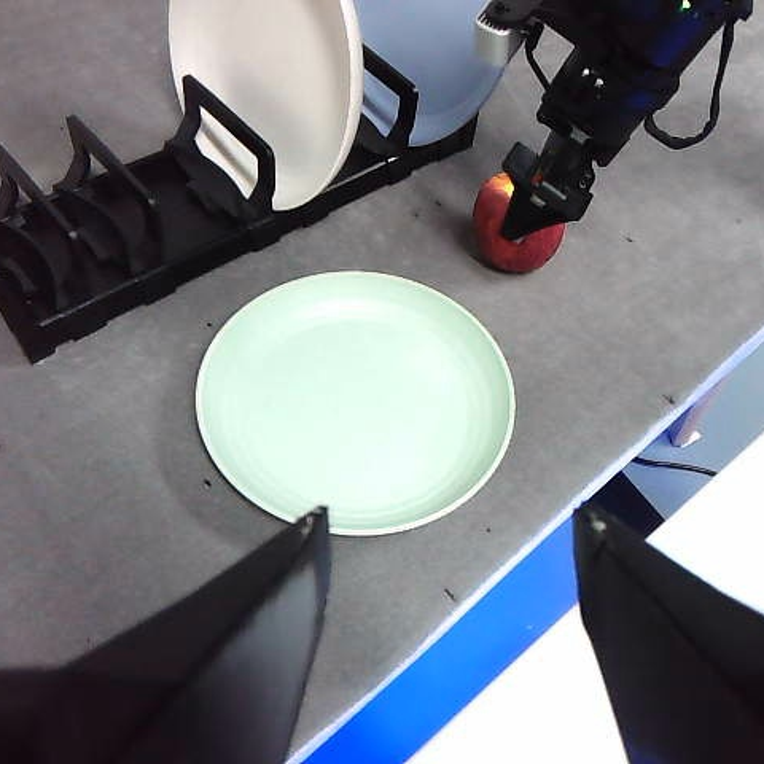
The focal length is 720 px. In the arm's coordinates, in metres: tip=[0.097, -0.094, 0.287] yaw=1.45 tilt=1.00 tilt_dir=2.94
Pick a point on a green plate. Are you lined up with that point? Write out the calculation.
Green plate: pixel (355, 397)
Going straight down, the gripper lands: below the image
Offset right in the image ≈ -0.028 m
Offset up in the image ≈ 0.218 m
Image right, in the arm's axes = (cos(yaw), sin(yaw)) = (cos(1.45), sin(1.45)) = (0.121, 0.993)
Image up, in the arm's axes = (-sin(yaw), cos(yaw)) = (-0.993, 0.121)
Move = offset right × image right + offset up × image up = -0.028 × (0.121, 0.993) + 0.218 × (-0.993, 0.121) = (-0.220, -0.001) m
New position = tip + move = (0.097, -0.094) + (-0.220, -0.001) = (-0.123, -0.095) m
Distance to move = √((-0.220)² + (-0.001)²) = 0.220 m
Lined up (within 0.02 m)? 0.220 ≥ 0.02, so no
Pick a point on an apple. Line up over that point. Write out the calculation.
Apple: pixel (527, 253)
Going straight down, the gripper lands: below the image
Offset right in the image ≈ 0.092 m
Offset up in the image ≈ 0.350 m
Image right, in the arm's axes = (cos(yaw), sin(yaw)) = (cos(1.45), sin(1.45)) = (0.121, 0.993)
Image up, in the arm's axes = (-sin(yaw), cos(yaw)) = (-0.993, 0.121)
Move = offset right × image right + offset up × image up = 0.092 × (0.121, 0.993) + 0.350 × (-0.993, 0.121) = (-0.336, 0.134) m
New position = tip + move = (0.097, -0.094) + (-0.336, 0.134) = (-0.239, 0.040) m
Distance to move = √((-0.336)² + 0.134²) = 0.362 m
Lined up before moving (within 0.02 m)? 0.362 ≥ 0.02, so no
